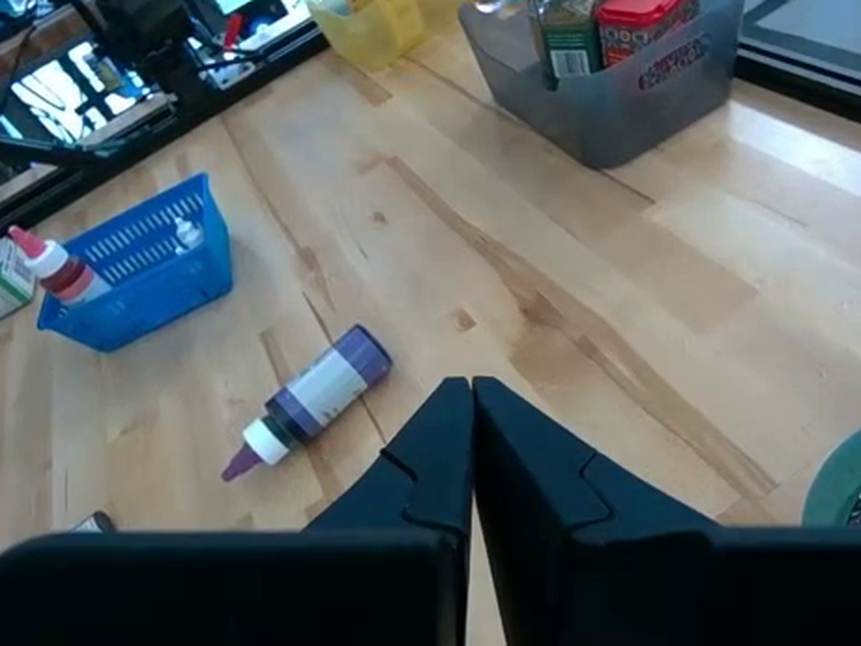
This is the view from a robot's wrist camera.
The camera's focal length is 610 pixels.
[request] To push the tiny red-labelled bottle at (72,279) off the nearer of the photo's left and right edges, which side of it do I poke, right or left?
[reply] Right.
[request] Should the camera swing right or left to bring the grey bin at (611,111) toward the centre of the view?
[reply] Right.
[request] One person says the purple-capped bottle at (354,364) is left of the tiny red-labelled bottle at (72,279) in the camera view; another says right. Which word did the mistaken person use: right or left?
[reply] Left.
